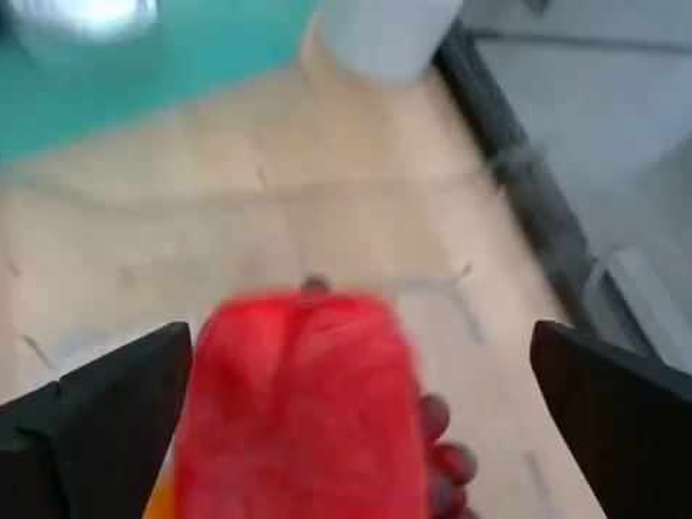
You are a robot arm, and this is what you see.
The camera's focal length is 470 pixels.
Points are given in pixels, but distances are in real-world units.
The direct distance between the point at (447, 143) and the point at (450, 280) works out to 11cm.
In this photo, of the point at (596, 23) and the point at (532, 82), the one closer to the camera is the point at (532, 82).
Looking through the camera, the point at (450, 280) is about 28cm away.
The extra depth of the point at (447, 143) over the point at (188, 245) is 10cm.
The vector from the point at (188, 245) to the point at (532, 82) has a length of 203cm.
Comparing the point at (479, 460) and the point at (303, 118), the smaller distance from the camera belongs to the point at (479, 460).
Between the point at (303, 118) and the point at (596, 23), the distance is 263cm.
